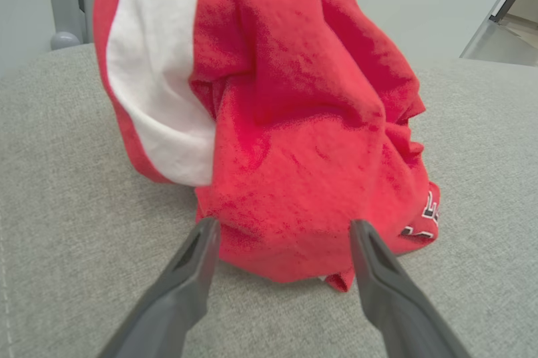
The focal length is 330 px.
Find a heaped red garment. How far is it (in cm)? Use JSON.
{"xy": [280, 129], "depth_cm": 12.3}
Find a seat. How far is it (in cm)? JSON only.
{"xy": [512, 295], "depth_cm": 17.4}
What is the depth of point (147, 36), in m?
0.116
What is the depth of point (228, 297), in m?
0.139
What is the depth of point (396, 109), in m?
0.149
